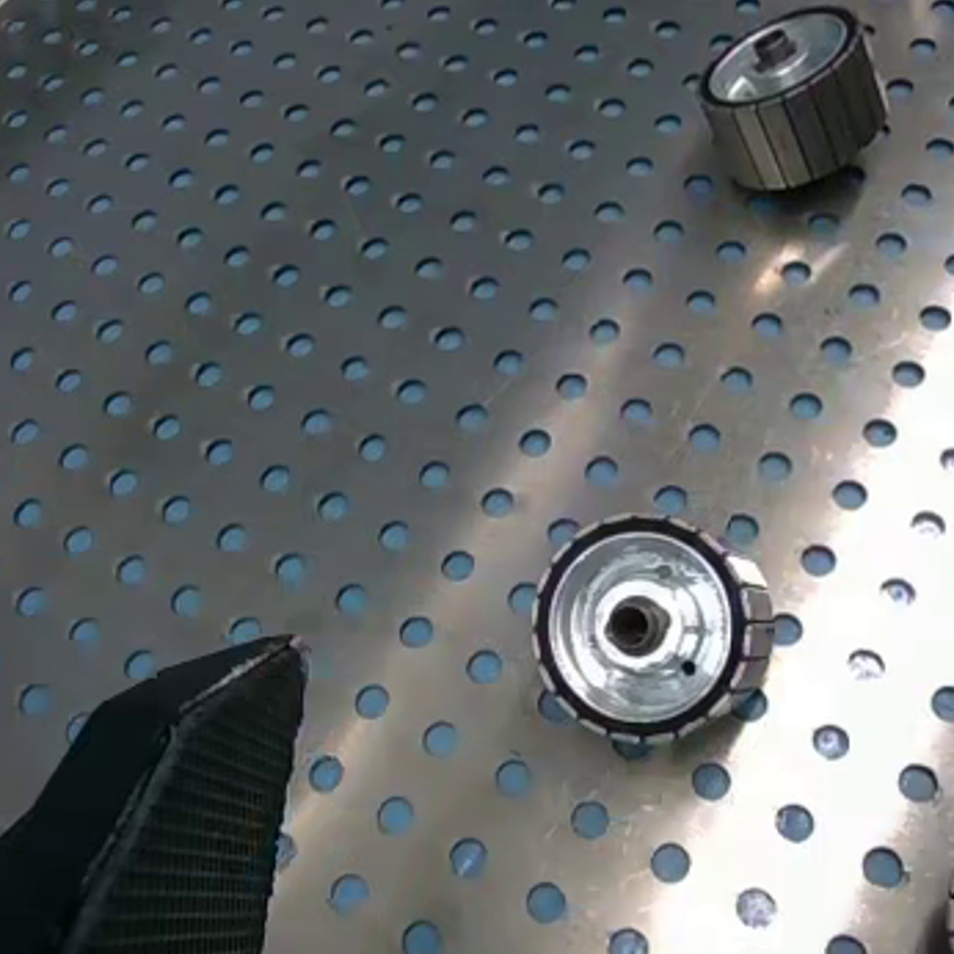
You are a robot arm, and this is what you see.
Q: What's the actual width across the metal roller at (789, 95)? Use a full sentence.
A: Width-wise, the metal roller at (789, 95) comes in at 0.037 meters.
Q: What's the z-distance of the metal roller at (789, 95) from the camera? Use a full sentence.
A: The estimated depth of the metal roller at (789, 95) from the camera is 0.235 meters.
